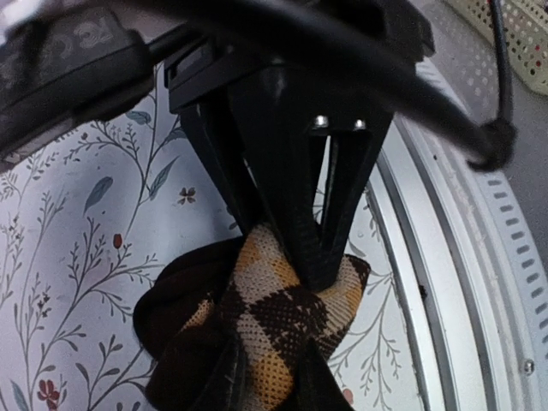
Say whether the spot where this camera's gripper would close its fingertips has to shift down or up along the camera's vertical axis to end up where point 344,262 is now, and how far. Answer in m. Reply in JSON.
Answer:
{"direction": "up", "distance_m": 0.027}

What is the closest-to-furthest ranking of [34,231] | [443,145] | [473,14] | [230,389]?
[230,389], [34,231], [443,145], [473,14]

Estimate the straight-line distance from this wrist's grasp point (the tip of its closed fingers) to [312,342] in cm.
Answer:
2.1

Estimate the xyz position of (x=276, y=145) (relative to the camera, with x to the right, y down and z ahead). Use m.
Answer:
(0.001, -0.015, 0.077)

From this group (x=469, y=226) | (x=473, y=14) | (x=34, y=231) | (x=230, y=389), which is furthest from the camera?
(x=473, y=14)

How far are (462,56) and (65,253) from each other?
1.356 feet

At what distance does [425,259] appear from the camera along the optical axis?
145 mm

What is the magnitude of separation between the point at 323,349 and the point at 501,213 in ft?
0.537

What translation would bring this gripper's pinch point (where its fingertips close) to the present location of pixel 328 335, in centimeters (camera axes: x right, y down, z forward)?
(2.0, -0.4, 0.1)

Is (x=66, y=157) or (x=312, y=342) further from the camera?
(x=66, y=157)

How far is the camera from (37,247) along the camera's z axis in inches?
5.07

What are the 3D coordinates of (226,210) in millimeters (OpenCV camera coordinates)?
(-23, 4, 150)

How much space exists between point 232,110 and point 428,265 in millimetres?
131

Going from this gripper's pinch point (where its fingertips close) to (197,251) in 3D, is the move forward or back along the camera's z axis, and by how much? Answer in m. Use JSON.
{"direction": "forward", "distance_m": 0.027}

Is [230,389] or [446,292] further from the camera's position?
[446,292]

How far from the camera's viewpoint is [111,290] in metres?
0.124

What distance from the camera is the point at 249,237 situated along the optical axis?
4.07 inches

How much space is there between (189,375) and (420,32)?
133mm

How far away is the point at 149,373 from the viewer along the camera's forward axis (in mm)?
108

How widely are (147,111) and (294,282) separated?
6.06 inches

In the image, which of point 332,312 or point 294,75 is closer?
point 294,75

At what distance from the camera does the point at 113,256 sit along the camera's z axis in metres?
0.133

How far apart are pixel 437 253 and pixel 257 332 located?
12.0cm

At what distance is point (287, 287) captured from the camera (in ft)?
0.297

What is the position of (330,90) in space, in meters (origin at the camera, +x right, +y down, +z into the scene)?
(0.018, -0.033, 0.081)

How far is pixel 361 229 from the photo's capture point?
0.151 m

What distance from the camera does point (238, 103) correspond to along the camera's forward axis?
79 millimetres
